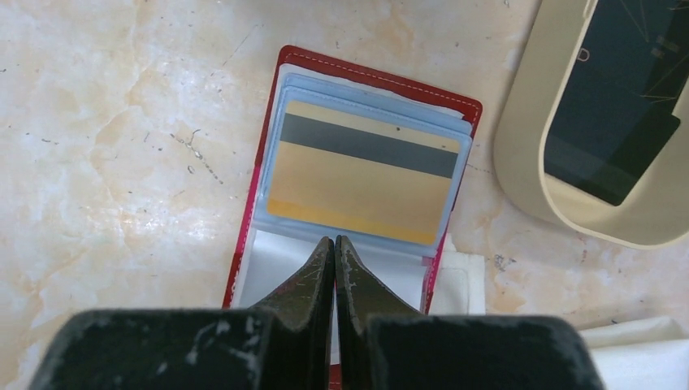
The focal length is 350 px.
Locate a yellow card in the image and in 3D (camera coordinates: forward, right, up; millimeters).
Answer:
(357, 187), at (169, 6, 5)

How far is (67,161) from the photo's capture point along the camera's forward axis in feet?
0.517

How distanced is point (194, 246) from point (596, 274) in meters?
0.233

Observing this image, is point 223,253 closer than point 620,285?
Yes

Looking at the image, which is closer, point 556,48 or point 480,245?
point 556,48

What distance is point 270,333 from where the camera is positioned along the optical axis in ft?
0.114

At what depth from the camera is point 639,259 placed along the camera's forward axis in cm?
21.6

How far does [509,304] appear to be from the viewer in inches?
8.10

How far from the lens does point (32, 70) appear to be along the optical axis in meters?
0.150

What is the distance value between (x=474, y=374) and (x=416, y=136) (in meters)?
0.147

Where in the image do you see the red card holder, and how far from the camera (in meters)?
[268,146], 0.162 meters

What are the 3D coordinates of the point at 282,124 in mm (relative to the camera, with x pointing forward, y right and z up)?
(159, -28, 33)

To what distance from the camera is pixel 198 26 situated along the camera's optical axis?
0.157m

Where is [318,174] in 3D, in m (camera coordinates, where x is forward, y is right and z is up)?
(0.165, -0.013, 0.011)

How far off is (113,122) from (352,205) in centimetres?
11.6

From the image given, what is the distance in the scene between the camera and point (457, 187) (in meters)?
0.178

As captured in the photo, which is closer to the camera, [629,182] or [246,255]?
[246,255]

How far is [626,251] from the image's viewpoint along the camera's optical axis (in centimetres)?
21.3
